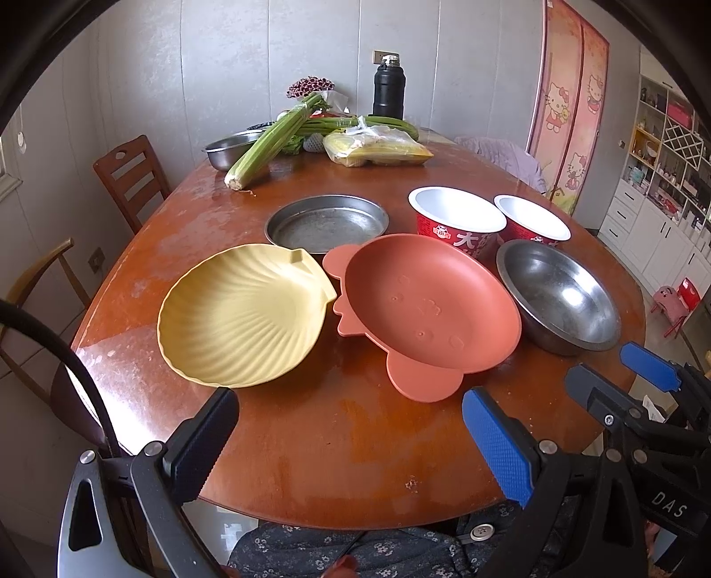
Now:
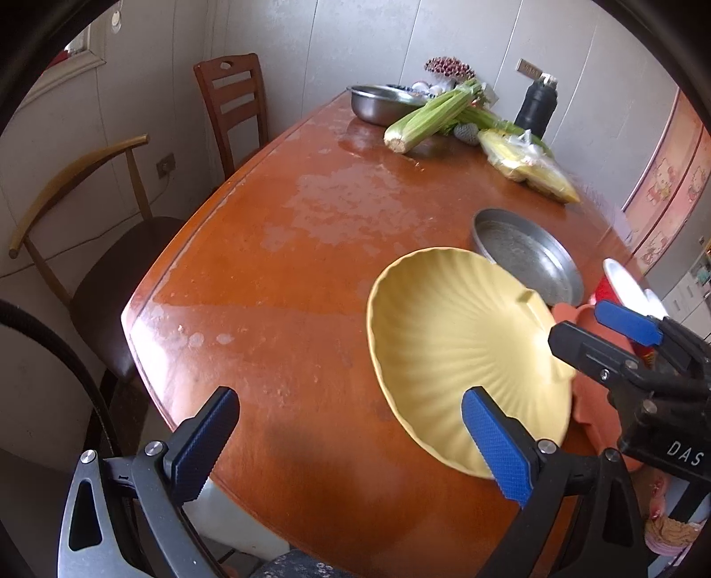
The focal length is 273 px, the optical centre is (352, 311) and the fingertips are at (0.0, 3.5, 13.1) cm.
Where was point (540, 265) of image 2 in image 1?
[351, 226]
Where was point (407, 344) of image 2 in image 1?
[194, 333]
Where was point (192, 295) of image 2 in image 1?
[97, 338]
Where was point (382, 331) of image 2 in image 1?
[173, 331]
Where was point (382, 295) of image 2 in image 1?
[170, 308]
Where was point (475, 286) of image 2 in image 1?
[255, 267]
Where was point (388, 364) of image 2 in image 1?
[178, 349]
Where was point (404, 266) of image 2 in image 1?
[192, 278]
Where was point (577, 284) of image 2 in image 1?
[386, 224]
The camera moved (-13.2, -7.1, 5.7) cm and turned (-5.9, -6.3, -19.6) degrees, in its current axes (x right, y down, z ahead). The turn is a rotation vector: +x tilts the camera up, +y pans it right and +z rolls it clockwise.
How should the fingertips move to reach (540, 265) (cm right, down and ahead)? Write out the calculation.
In image 1: (351, 226)
Lens distortion: too large to triangulate
Depth by eye ≈ 24.2 cm
Right of the camera ≈ 20.2 cm
Down from the camera ≈ -4.9 cm
Offset = (right, down, depth) - fingertips = (20.2, -4.9, 24.2) - (0.0, 3.5, 13.1) = (20.2, -8.4, 11.1) cm
Is that point where the fingertips would close? no
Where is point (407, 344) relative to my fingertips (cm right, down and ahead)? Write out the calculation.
In image 1: (194, 333)
Lens distortion: too large to triangulate
Depth by eye ≈ 15.3 cm
Right of the camera = (x - centre x) * depth / focal length = (407 - 352) * 15.3 / 273 = 3.1 cm
Down from the camera = (y - centre y) * depth / focal length = (344 - 311) * 15.3 / 273 = 1.8 cm
Offset = (right, down, depth) - fingertips = (3.1, 1.8, 15.3) - (0.0, 3.5, 13.1) = (3.1, -1.7, 2.2) cm
Is that point where the fingertips would close? no
